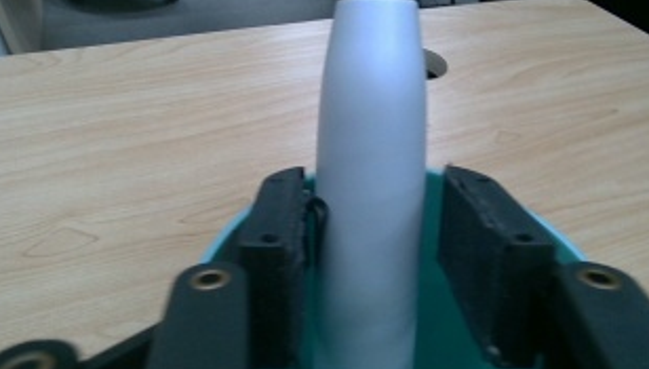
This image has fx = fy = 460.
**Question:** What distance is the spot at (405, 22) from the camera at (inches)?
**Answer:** 3.7 inches

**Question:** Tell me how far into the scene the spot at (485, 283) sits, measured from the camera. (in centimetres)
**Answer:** 7.8 centimetres

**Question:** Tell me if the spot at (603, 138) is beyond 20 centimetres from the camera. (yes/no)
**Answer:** yes

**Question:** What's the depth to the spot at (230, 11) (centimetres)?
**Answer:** 164.6 centimetres

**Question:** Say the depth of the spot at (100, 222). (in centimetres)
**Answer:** 22.0 centimetres

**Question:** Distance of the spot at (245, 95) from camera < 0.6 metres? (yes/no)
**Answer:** yes

